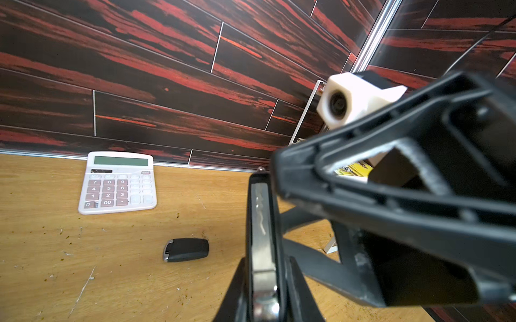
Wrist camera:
Input: Let me know whether the black car key exceeds 20 mm in width.
Output: yes
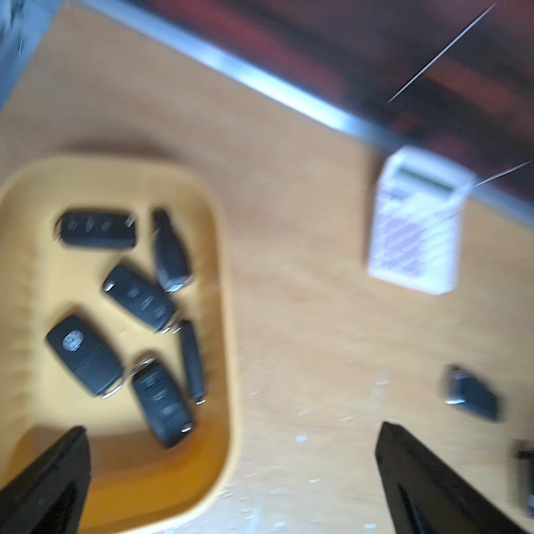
Input: Let me know whether the key seen at <90, 228> exceeds 20 mm in width.
Output: yes
